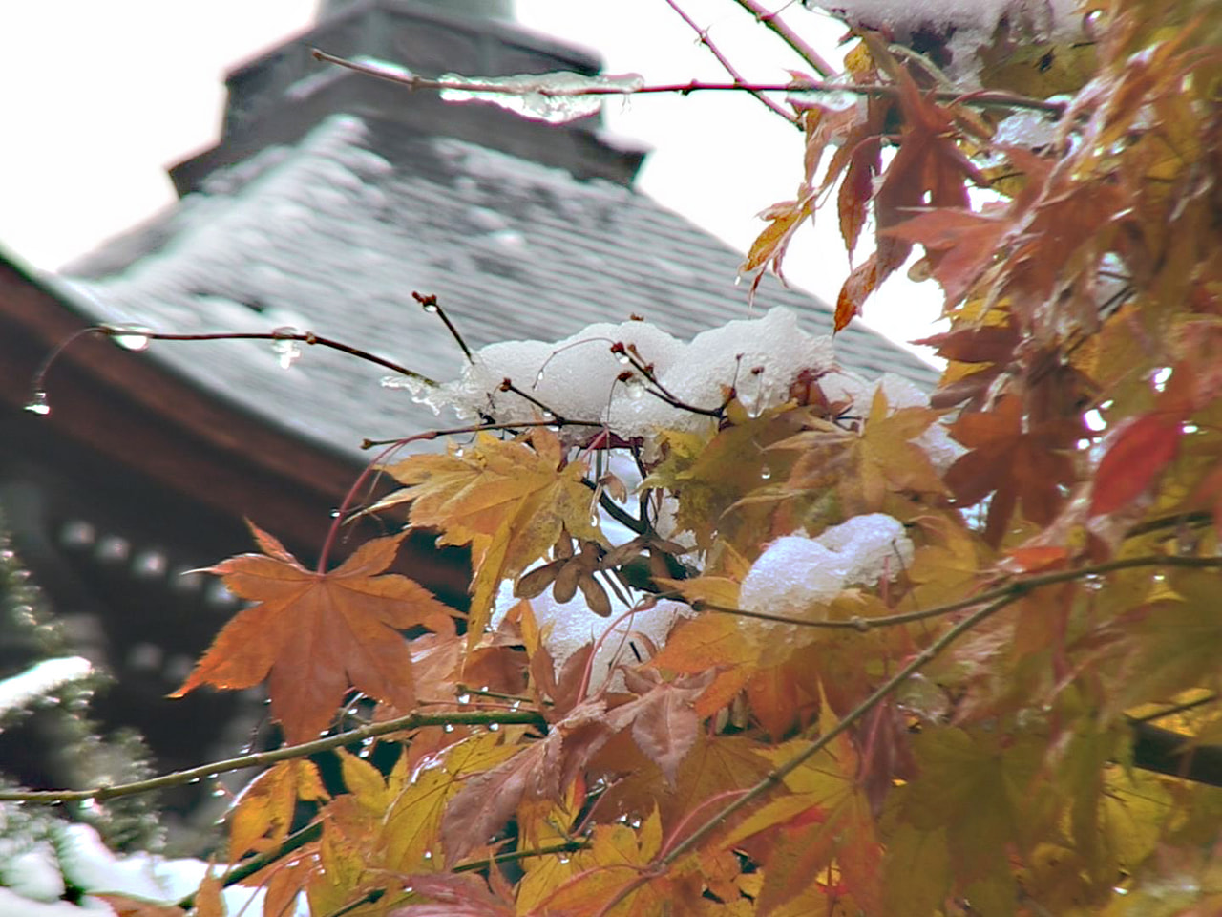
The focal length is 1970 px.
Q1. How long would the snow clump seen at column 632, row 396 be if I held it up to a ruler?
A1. 106 mm

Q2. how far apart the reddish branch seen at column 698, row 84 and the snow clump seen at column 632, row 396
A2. 81 mm

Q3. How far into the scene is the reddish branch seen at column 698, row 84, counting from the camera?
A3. 499 mm

